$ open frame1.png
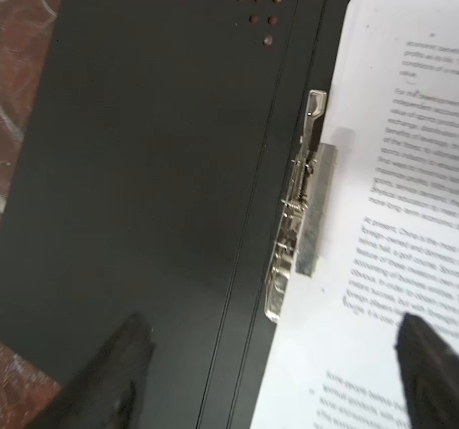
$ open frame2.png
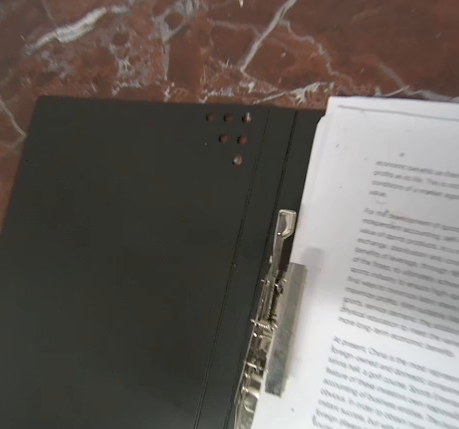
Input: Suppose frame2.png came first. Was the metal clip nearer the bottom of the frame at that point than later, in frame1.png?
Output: yes
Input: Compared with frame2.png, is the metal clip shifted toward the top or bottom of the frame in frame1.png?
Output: top
